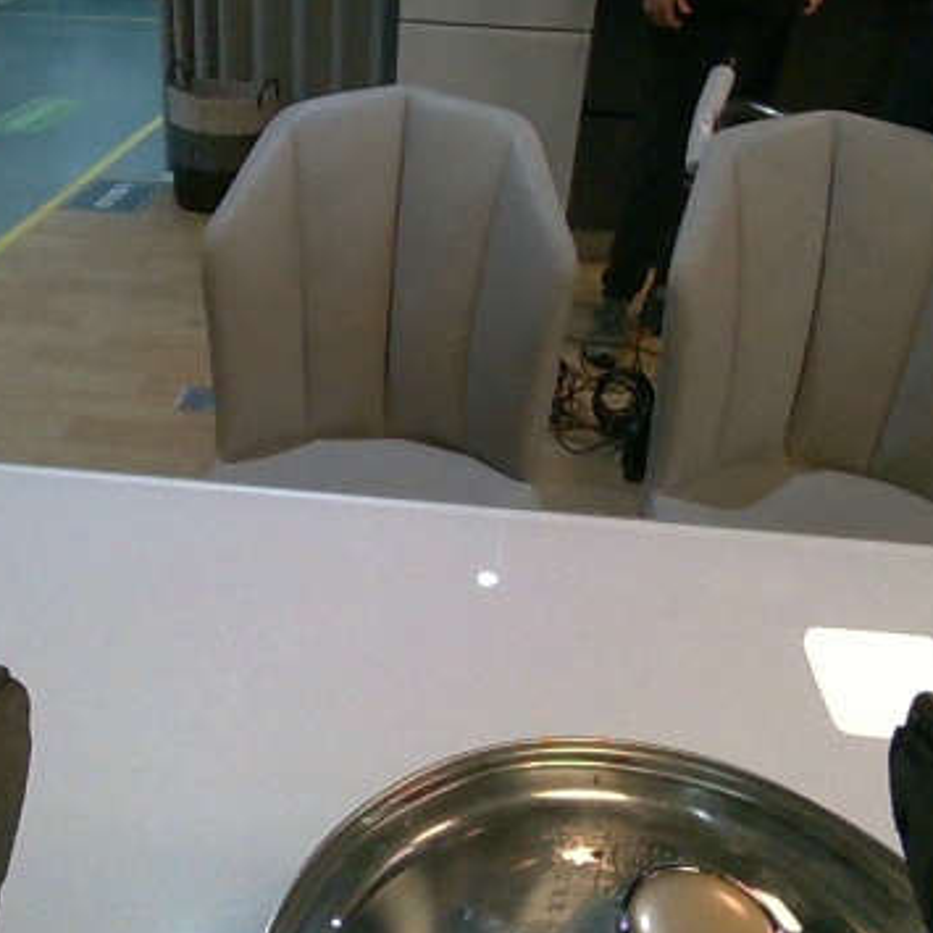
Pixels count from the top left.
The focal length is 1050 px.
Question: Determine whether the pot at pixel x=390, y=897 is within 530mm of the end-effector fingertips.
Answer: Yes.

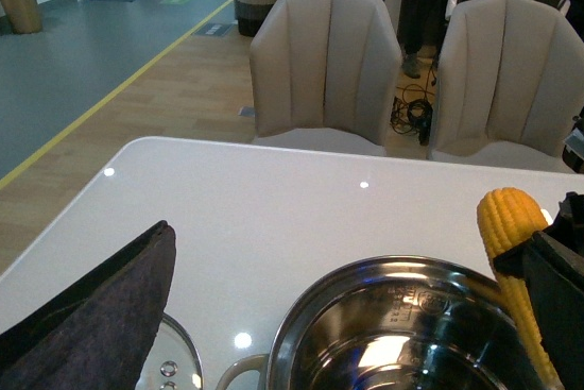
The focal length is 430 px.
Question: Determine whether the lid at pixel x=173, y=369 is within 900mm of the end-effector fingertips.
Answer: Yes.

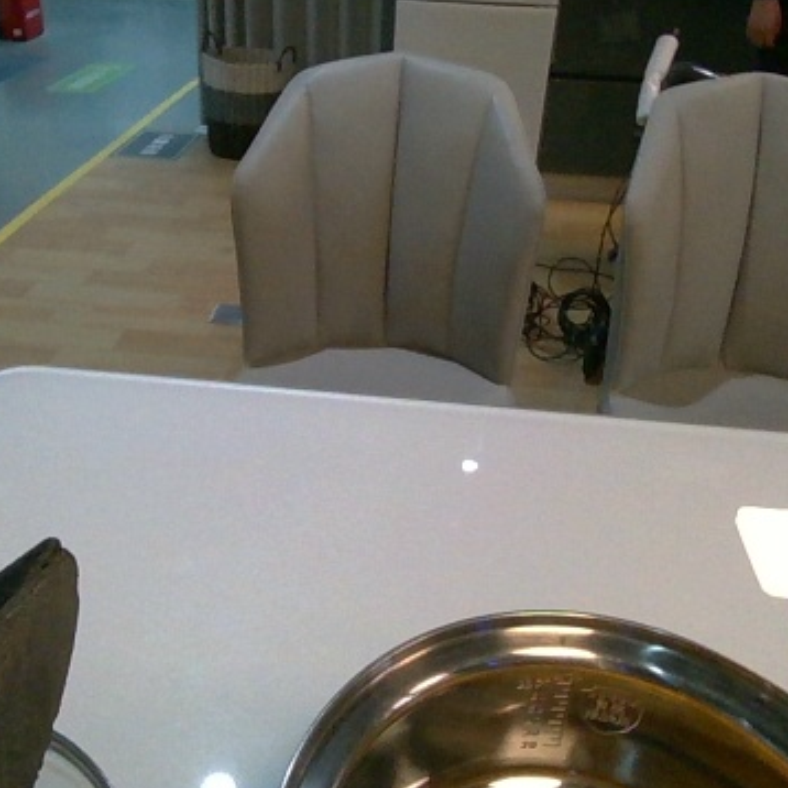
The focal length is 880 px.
Question: Determine whether the pot at pixel x=577, y=775 is within 200mm of the end-effector fingertips.
Answer: No.

